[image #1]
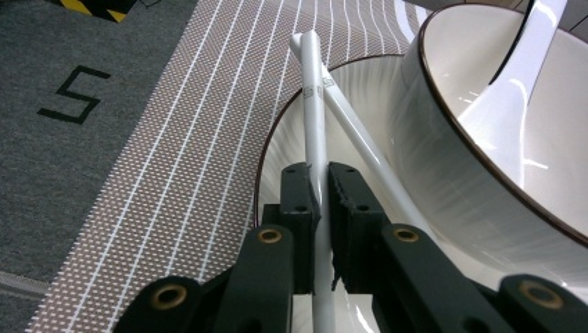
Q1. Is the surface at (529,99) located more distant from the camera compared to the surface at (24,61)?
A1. nope

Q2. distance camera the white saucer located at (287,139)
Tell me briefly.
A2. 12.8 cm.

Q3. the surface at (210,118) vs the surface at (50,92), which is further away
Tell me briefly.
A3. The more distant is the surface at (50,92).

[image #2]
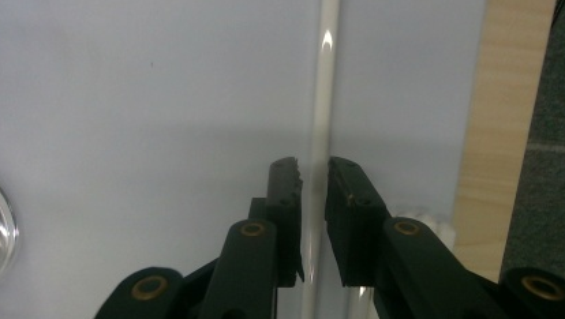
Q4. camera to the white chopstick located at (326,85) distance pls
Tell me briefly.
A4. 12.0 cm.

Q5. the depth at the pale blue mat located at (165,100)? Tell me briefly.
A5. I'd say 12.4 cm.

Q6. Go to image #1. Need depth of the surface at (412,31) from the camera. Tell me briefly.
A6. Somewhere near 26.1 cm.

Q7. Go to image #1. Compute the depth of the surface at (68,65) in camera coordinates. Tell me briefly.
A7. About 90.2 cm.

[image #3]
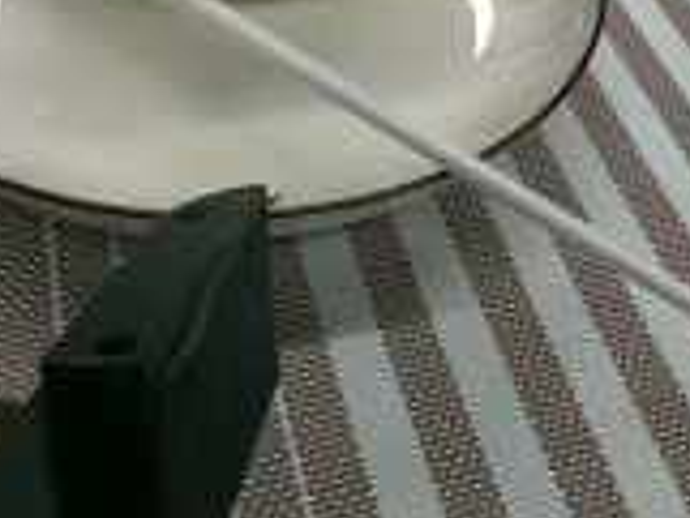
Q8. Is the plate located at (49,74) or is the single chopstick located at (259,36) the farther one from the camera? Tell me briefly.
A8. The more distant is the plate.

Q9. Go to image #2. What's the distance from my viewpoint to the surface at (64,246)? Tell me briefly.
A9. 13.5 cm, roughly.

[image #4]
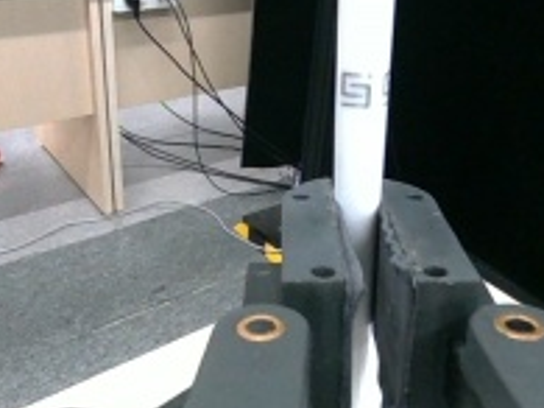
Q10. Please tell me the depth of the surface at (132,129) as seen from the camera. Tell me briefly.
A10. Its depth is about 231.4 cm.

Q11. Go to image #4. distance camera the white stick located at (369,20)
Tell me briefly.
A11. 8.4 cm from the camera.

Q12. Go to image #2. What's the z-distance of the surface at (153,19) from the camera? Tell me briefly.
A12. 12.0 cm or so.

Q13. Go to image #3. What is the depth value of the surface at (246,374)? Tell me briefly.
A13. The depth is 9.1 cm.

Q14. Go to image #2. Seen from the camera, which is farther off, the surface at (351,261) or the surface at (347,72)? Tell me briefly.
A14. The surface at (347,72), it's more distant.

